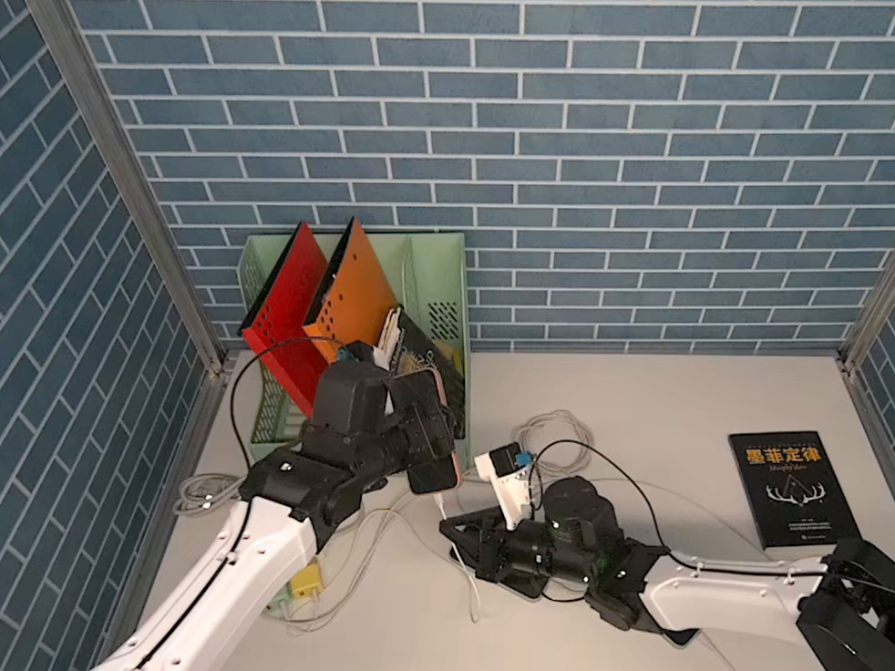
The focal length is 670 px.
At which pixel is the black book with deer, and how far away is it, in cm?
(797, 465), 106.2 cm
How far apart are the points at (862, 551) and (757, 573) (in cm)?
8.6
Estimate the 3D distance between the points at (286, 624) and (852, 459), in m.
0.906
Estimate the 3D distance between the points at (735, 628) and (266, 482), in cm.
41.8
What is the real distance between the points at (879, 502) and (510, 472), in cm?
65.5
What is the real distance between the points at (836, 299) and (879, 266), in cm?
8.5
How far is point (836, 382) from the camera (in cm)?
121.4
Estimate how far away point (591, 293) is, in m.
1.164
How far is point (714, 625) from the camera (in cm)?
60.4
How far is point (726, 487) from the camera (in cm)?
106.2
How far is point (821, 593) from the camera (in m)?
0.510
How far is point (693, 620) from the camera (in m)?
0.619
